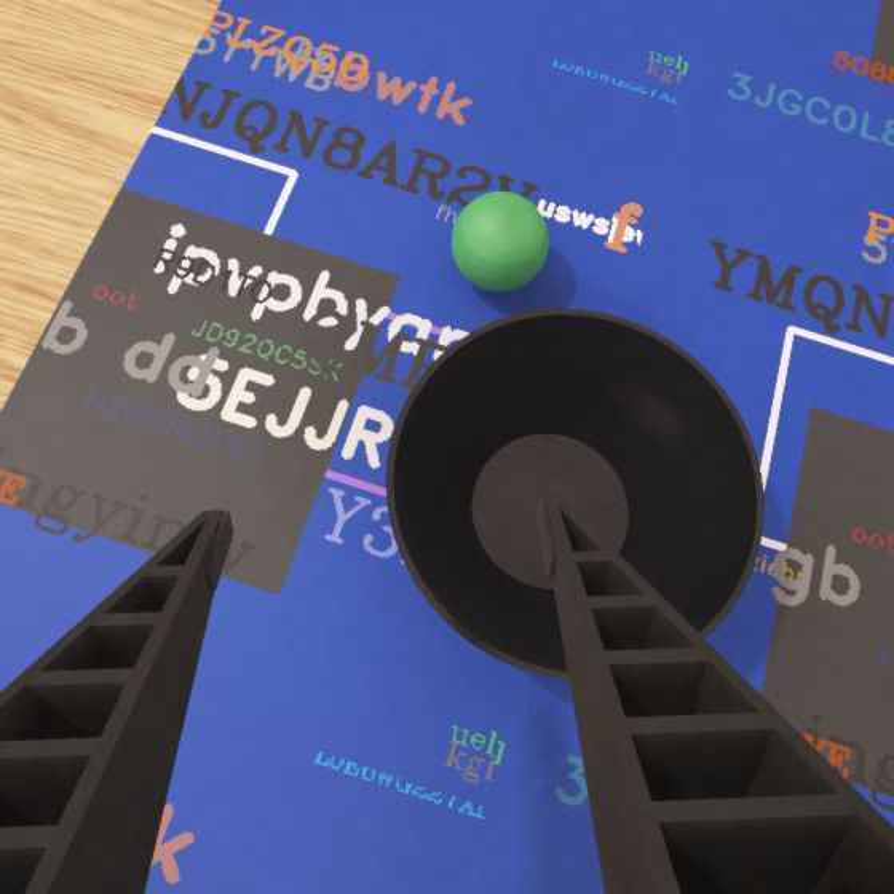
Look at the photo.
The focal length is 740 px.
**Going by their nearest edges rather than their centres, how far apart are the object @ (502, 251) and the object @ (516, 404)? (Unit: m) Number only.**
0.036

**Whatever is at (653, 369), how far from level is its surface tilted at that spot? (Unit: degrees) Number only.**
61

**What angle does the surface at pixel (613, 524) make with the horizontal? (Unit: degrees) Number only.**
0

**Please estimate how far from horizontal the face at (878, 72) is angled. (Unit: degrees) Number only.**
0

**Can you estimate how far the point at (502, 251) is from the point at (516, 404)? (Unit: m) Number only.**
0.060

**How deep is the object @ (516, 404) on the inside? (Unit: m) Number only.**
0.044

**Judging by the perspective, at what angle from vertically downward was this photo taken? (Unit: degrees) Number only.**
17

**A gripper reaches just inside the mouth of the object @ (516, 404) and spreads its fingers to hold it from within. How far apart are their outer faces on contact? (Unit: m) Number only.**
0.121

